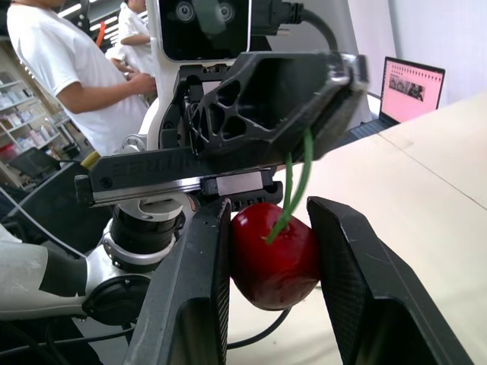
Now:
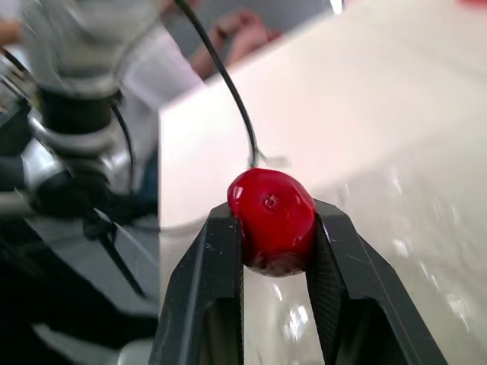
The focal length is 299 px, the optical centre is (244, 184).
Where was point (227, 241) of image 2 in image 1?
on the gripper
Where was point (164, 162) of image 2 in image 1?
hidden
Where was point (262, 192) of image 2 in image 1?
moved
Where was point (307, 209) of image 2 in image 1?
on the gripper
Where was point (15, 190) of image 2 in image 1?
[76, 295]
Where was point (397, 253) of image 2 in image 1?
out of view
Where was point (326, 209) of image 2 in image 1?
on the gripper
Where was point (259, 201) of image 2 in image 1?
moved
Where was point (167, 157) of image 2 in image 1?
hidden
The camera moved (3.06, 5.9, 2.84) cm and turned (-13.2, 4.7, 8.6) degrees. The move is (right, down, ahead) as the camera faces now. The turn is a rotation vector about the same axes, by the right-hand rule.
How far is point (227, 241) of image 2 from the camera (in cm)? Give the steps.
Match in image 1: it moves with the camera, so can't triangulate
Depth ≈ 6.8 cm
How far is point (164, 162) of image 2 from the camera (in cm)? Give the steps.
Match in image 1: hidden, so can't triangulate
Depth ≈ 47.6 cm
